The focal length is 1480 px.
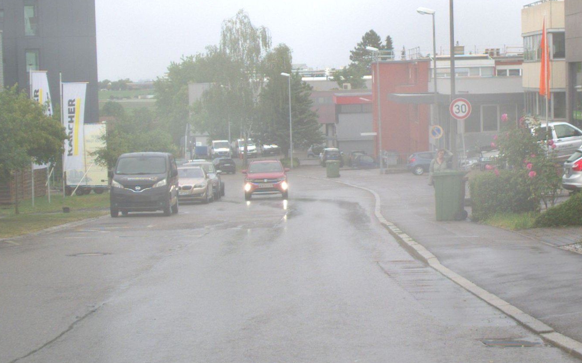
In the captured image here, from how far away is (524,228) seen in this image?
26192 mm

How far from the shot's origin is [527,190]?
99.4 ft

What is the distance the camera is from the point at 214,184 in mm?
55825

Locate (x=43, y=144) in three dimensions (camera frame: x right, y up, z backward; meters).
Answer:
(-6.18, 0.93, -37.06)

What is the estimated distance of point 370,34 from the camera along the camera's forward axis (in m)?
41.7

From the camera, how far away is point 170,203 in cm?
4148

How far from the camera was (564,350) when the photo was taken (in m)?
11.7

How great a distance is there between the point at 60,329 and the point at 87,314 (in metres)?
1.36

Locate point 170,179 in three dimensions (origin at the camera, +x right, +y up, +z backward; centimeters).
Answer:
(-337, 4, -4146)

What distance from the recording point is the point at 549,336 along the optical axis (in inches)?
482

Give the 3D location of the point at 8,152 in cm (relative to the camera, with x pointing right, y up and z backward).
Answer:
(-595, 61, -3118)

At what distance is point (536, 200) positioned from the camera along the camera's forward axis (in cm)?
3080

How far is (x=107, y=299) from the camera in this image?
16.1m

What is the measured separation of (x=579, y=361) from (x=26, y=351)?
4365 mm
